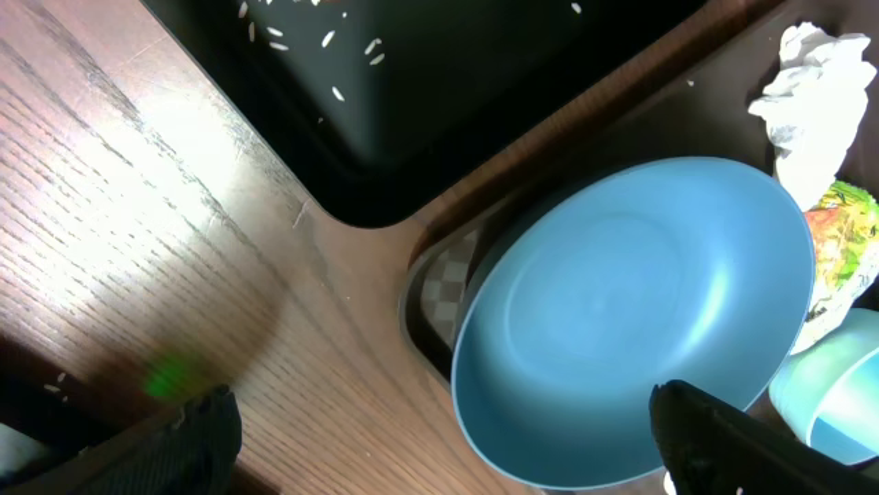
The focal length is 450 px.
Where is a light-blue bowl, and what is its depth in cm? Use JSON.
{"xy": [646, 290], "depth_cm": 27.1}
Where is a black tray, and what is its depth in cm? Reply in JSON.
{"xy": [492, 61], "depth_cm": 20.0}
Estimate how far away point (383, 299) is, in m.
0.242
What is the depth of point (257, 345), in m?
0.237
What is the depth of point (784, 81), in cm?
22.5
